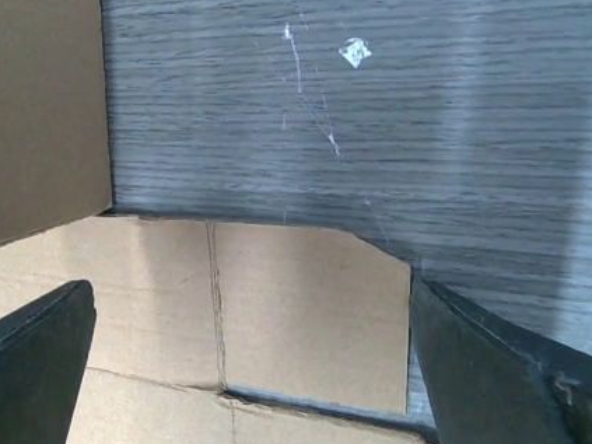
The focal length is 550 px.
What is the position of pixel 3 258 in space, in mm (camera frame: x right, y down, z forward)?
(-110, 14, 198)

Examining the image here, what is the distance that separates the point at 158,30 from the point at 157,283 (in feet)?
0.261

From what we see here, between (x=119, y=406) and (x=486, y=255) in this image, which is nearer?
(x=486, y=255)

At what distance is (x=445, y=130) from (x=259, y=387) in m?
0.096

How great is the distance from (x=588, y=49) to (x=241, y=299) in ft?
0.368

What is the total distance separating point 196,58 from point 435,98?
6.8 cm

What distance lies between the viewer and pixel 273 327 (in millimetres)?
169

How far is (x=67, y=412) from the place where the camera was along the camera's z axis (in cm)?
12.5

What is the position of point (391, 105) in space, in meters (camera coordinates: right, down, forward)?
(0.024, -0.030, 0.145)

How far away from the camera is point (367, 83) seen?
0.145 meters

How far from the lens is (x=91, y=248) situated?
184 millimetres

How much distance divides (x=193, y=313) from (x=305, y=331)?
38mm

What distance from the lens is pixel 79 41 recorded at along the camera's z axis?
0.153 meters

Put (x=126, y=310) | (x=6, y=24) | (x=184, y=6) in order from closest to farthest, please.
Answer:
(x=6, y=24) < (x=184, y=6) < (x=126, y=310)

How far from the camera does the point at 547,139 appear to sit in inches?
5.33

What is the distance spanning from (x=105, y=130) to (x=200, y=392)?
3.60 inches

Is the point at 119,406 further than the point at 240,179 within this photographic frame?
Yes

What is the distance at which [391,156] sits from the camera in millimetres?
147

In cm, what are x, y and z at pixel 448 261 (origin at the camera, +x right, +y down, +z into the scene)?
(4.0, 1.0, 14.9)

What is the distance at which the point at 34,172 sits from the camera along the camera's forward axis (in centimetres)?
14.1

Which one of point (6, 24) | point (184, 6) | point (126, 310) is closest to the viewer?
point (6, 24)

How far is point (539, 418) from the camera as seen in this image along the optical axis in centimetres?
8.4

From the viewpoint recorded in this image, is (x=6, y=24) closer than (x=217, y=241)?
Yes
